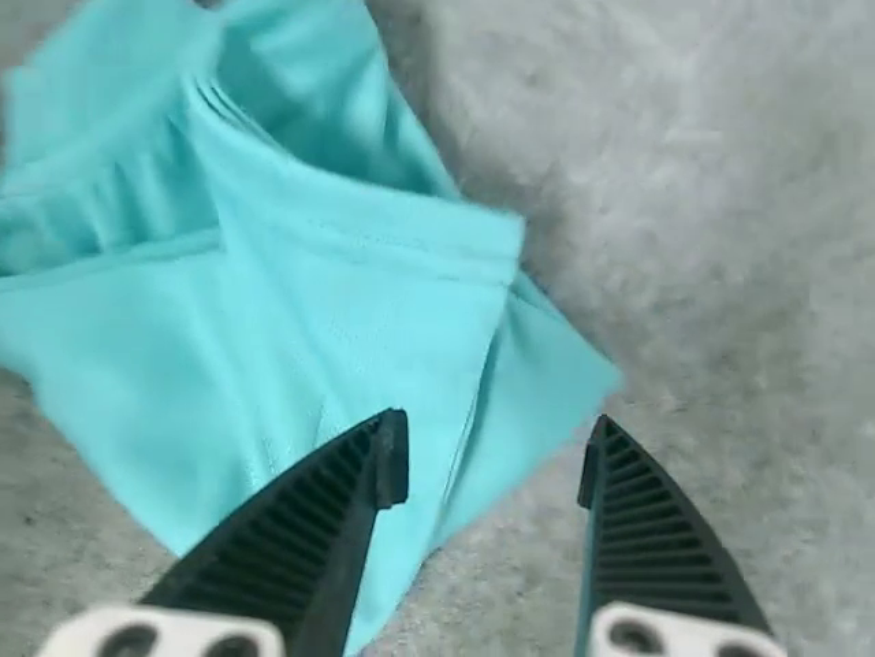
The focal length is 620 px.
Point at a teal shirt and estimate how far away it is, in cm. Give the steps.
Position in the image: (275, 315)
Edges: (51, 35), (473, 518)
Apparent size = √((473 - 51)² + (518 - 35)²) = 641 px
Actual size ≈ 19.0 cm
Distance from the camera = focal length × actual size / apparent size = 620 × 19.0 / 641 = 18.4 cm
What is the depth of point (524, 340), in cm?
19.0
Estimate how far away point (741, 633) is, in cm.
7.5
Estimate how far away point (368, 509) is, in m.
0.113
